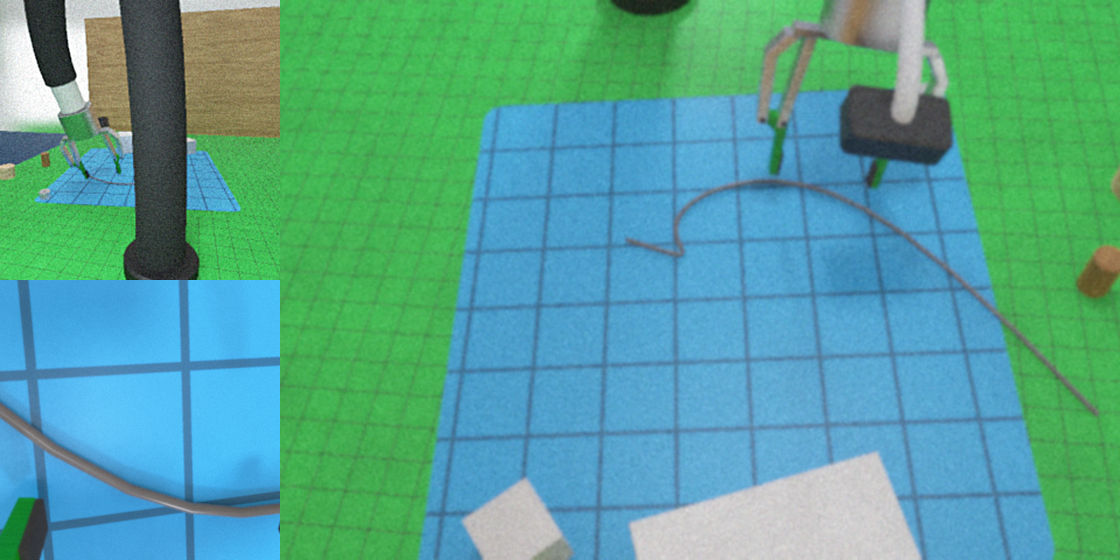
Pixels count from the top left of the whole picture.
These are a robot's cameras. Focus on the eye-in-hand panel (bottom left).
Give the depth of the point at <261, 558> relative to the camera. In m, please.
0.135 m from the camera.

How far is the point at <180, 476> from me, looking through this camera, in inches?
4.8 in, roughly.

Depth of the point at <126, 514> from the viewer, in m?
Roughly 0.120 m from the viewpoint.

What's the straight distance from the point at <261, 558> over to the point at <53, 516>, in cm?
roughly 8.0 cm

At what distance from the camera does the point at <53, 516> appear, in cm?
About 11.4 cm.

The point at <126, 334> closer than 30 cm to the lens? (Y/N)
Y.

